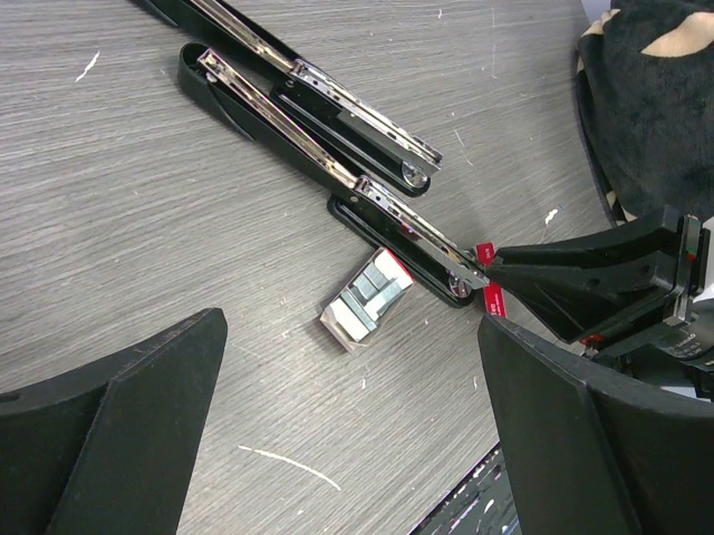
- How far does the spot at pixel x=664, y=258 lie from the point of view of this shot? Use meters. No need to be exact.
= 0.25
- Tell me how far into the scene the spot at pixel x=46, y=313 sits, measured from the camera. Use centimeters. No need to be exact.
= 23
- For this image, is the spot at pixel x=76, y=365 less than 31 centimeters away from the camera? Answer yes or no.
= Yes.
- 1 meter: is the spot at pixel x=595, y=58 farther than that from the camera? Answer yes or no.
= No.
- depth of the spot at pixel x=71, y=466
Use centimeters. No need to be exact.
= 7
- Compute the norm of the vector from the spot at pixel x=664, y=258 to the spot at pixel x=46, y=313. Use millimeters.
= 340
